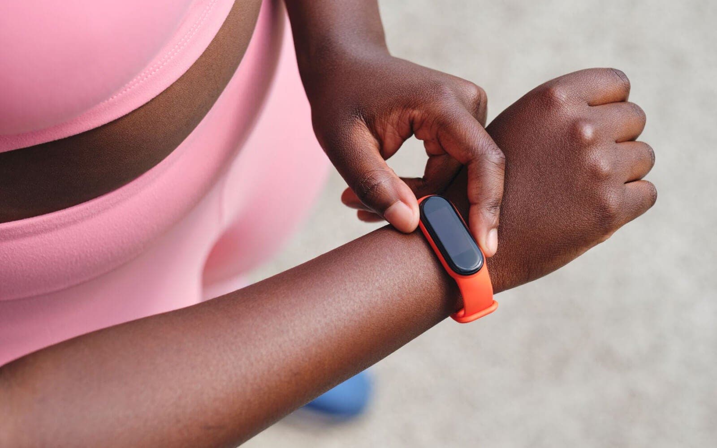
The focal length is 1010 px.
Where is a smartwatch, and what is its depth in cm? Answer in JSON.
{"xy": [458, 255], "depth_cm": 40.5}
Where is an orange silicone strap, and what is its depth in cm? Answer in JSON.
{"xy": [467, 284], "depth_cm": 40.5}
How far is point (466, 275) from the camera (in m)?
0.403
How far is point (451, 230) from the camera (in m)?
0.410
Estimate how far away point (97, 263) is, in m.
0.415
